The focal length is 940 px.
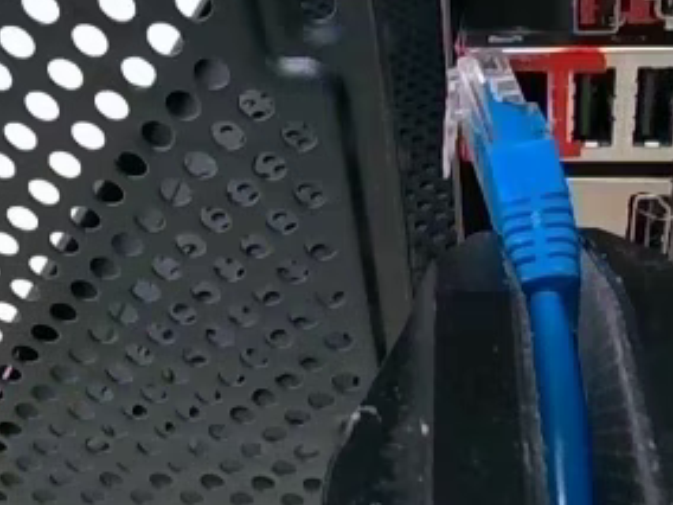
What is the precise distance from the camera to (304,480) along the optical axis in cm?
19.0

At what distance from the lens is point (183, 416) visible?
0.182m

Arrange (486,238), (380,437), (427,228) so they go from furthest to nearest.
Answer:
(427,228), (486,238), (380,437)

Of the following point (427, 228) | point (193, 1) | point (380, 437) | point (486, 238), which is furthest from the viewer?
point (427, 228)

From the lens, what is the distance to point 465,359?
0.230 feet

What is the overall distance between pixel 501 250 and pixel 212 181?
0.217 feet

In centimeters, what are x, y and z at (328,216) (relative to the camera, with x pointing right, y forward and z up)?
(-0.1, 14.3, 0.6)

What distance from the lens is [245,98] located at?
13.1 cm

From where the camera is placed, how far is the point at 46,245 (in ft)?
0.510

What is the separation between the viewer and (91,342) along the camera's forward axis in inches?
6.70

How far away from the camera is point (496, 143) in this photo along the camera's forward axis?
0.102 metres

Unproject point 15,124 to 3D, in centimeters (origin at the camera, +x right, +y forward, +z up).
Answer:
(-4.6, 13.9, 1.9)

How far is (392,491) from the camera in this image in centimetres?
6.3

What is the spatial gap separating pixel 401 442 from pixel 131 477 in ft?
0.464

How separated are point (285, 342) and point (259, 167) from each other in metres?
0.038

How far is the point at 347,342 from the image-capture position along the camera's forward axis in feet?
0.535

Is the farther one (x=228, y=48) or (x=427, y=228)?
(x=427, y=228)

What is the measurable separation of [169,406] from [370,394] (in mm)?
114

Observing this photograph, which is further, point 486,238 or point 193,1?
point 193,1

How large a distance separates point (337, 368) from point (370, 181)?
4.2 centimetres

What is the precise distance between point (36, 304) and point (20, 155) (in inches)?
1.26

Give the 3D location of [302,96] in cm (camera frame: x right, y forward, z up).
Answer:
(-0.5, 12.9, 2.2)

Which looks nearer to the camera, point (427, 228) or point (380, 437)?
point (380, 437)
